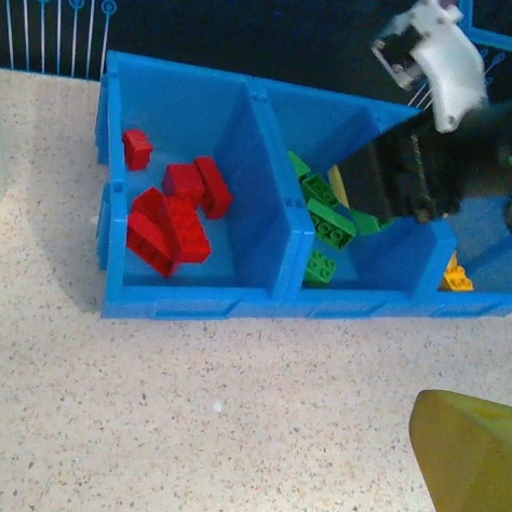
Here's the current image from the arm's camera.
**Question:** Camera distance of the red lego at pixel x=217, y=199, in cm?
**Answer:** 43.9 centimeters

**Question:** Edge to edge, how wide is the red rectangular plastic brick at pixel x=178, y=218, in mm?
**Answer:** 35 millimeters

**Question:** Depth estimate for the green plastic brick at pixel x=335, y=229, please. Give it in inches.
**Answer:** 18.7 inches

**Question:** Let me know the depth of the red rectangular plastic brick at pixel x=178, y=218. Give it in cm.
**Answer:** 38.8 centimeters

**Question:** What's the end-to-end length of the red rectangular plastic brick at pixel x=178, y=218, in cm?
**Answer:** 6.4 centimeters

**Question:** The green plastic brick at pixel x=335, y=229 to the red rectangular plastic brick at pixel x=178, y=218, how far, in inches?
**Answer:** 7.6 inches

